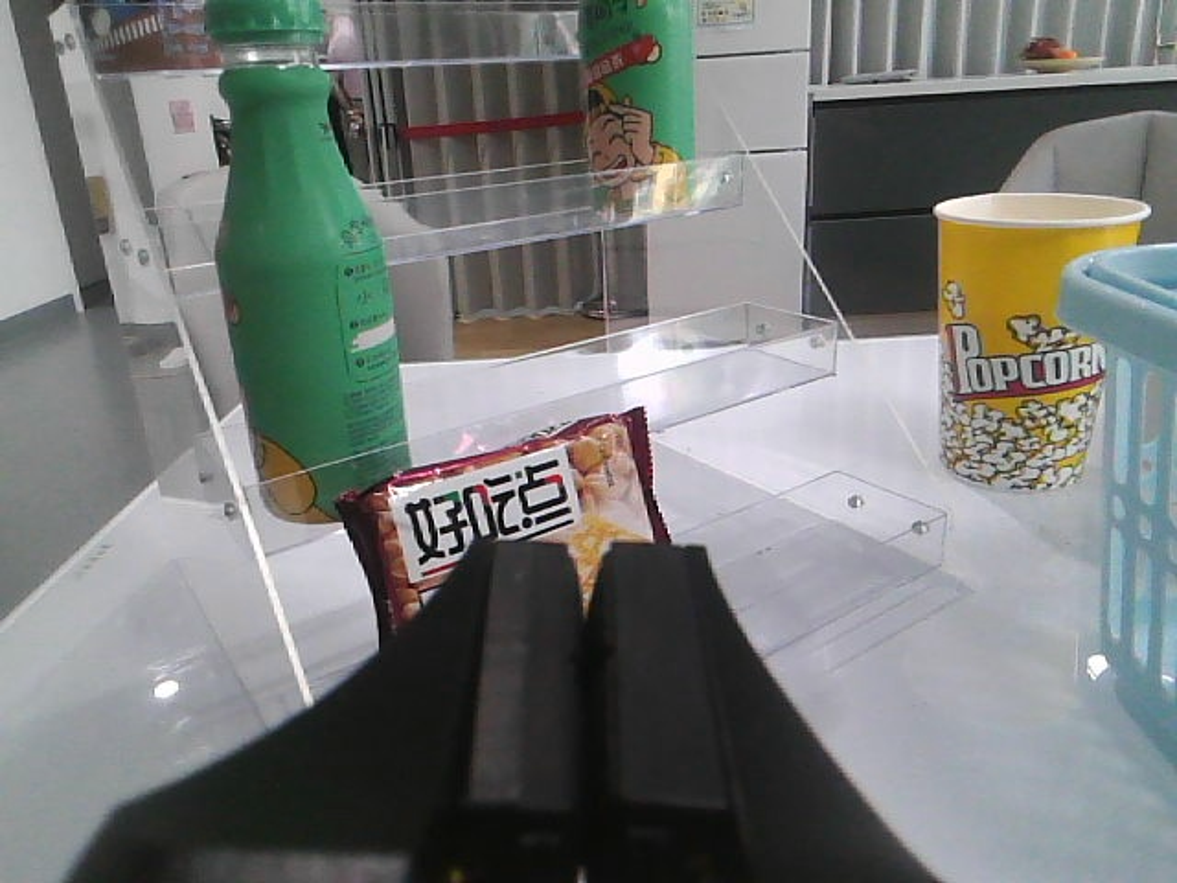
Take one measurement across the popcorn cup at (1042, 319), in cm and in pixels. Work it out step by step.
True size: about 19.7 cm
Opposite edges: (1042, 194), (1042, 490)
Size in pixels = 490 - 194 = 296 px
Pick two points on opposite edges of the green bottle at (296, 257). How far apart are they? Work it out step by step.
True size: about 6.5 cm
Opposite edges: (216, 268), (385, 246)
Size in pixels = sqrt((385 - 216)^2 + (268 - 246)^2) = 170 px
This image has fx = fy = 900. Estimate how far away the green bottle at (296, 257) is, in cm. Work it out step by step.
Depth = focal length * true size / size in pixels = 900 * 6.5 / 170 = 34.4 cm
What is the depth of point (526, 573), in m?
0.105
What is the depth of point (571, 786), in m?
0.074
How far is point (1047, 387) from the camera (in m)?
0.553
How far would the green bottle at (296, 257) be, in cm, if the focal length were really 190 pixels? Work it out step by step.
Depth = focal length * true size / size in pixels = 190 * 6.5 / 170 = 7.3 cm
